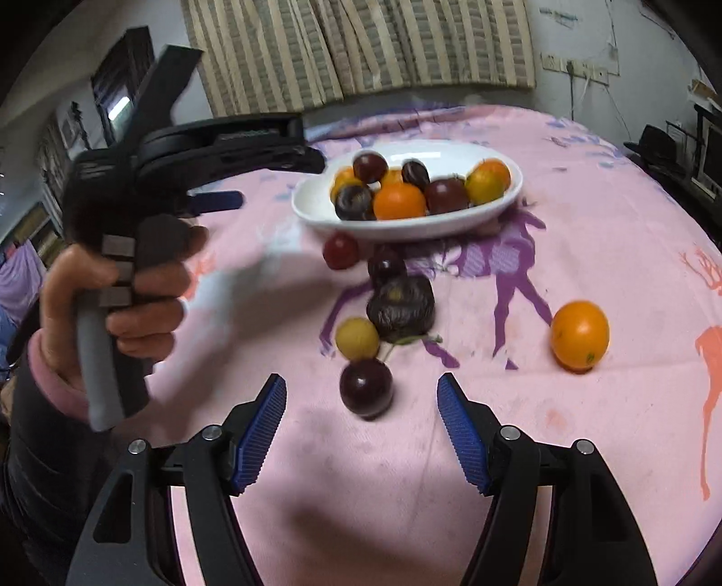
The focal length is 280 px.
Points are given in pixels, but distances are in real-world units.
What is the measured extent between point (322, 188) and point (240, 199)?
0.422ft

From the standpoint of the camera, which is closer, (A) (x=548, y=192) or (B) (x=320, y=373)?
(B) (x=320, y=373)

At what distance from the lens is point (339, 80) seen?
0.78 m

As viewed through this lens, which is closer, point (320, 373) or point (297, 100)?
point (320, 373)

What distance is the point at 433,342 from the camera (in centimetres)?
16.3

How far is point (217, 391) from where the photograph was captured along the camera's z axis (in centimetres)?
17.0

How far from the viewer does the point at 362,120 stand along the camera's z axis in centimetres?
53.4

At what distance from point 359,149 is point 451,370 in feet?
1.58

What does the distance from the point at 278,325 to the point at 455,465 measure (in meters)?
0.15

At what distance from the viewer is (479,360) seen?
0.481 ft

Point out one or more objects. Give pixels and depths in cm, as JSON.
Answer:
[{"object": "red plum", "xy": [341, 250], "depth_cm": 22.1}, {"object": "orange", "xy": [580, 334], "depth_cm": 10.8}, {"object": "wrinkled dark fruit", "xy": [402, 307], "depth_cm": 16.1}, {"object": "dark plum", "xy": [386, 266], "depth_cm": 18.9}, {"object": "small yellow fruit", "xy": [357, 338], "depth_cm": 15.4}]

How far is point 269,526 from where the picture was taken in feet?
0.33

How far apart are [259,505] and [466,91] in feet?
4.24

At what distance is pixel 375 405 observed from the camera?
0.12m

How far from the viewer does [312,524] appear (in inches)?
3.96

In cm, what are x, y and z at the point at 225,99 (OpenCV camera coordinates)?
(-66.3, -100.7, 94.1)

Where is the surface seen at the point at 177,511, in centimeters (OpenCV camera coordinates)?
(-11.3, 12.5, 10.6)

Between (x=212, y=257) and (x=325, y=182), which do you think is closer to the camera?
(x=212, y=257)
